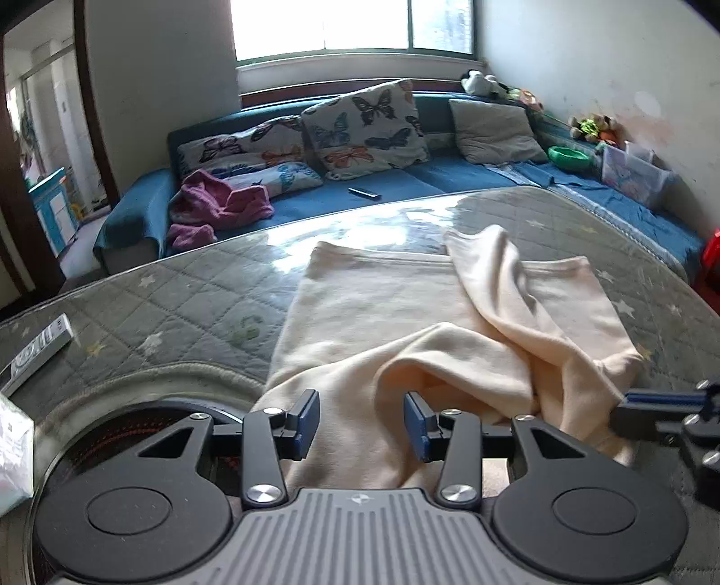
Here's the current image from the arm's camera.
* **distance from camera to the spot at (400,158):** 64.6 inches
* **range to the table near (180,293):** 11.8 inches
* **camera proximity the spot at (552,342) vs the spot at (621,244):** the spot at (552,342)
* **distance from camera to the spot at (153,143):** 54.3 inches
